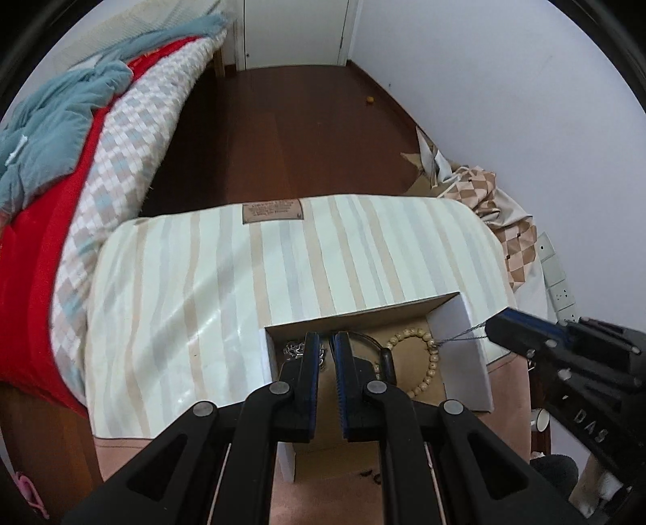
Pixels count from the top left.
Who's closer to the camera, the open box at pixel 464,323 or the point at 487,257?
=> the open box at pixel 464,323
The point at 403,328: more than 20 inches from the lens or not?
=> no
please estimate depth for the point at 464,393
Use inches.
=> about 7.8 inches
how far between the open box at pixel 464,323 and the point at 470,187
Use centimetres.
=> about 58.4 centimetres
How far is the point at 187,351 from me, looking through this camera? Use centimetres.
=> about 21.6 centimetres
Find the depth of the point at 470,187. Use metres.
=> about 0.604 metres
